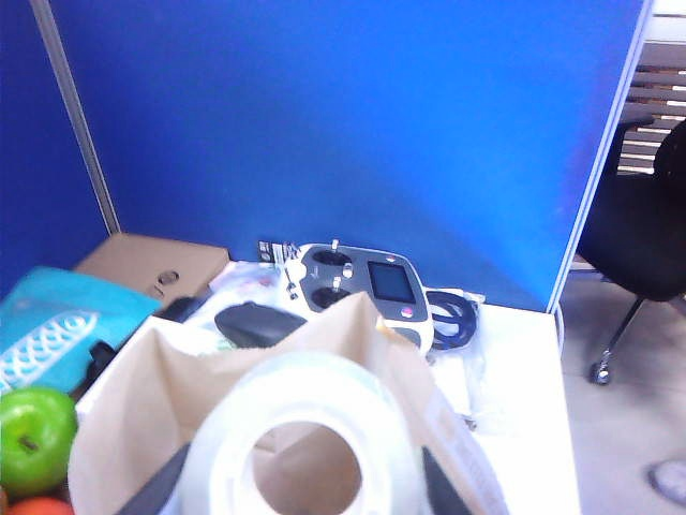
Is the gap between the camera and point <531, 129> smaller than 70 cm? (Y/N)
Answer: Y.
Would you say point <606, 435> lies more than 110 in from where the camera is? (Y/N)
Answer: N.
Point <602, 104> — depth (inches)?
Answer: 17 in.
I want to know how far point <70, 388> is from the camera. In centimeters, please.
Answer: 44 cm.
